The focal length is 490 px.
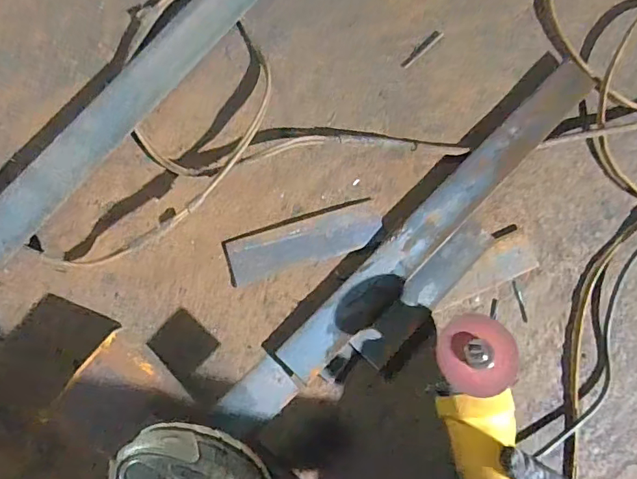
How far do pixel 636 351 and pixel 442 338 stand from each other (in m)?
0.270

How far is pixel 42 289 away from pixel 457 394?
425mm

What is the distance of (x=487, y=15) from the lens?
578mm

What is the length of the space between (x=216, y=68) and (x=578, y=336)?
508mm

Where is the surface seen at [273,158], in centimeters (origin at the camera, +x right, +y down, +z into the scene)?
(-4.9, -8.9, 53.6)

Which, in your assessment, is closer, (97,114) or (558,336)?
(97,114)

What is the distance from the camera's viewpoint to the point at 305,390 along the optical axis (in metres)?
0.514

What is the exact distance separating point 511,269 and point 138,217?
41.6cm

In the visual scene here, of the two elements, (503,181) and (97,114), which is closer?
(97,114)

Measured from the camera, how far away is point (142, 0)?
1.732ft

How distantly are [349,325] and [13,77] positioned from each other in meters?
0.431

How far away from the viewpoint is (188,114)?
52.5 centimetres

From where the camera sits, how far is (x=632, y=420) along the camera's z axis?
572 mm

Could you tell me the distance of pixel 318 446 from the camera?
519 millimetres

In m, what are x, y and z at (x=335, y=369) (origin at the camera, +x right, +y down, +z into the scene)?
(0.018, 0.138, 0.522)

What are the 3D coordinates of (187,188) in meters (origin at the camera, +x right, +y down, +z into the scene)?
(-0.139, -0.054, 0.519)

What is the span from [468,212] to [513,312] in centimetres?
12.6

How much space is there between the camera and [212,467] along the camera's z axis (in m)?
0.410

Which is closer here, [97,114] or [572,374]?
[97,114]

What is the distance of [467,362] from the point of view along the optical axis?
0.473 m

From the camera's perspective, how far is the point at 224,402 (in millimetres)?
459
